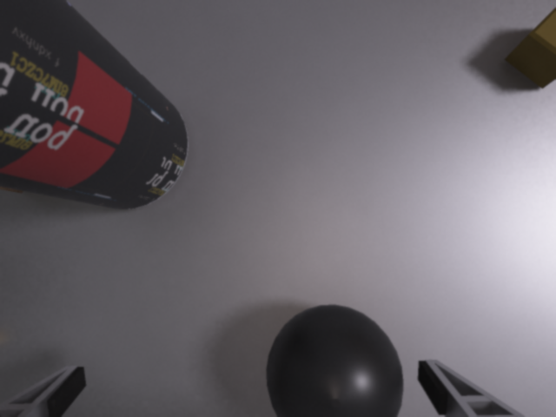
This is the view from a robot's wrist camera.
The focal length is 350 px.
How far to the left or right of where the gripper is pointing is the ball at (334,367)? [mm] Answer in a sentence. To line the gripper up with the ball at (334,367), it needs to move 24 mm right.
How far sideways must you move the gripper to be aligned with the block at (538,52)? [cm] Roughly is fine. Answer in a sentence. The side-to-side move that centers the gripper on the block at (538,52) is 10 cm right.
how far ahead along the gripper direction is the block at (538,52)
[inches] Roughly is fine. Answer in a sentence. For the fingertips to be even with the block at (538,52), the arm must advance 1 in.
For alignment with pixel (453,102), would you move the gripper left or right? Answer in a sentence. In this image, pixel (453,102) sits on the gripper's right.
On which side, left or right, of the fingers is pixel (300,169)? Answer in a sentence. In the photo, pixel (300,169) is found to the right of the gripper.
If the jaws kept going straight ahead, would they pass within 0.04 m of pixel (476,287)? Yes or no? No.
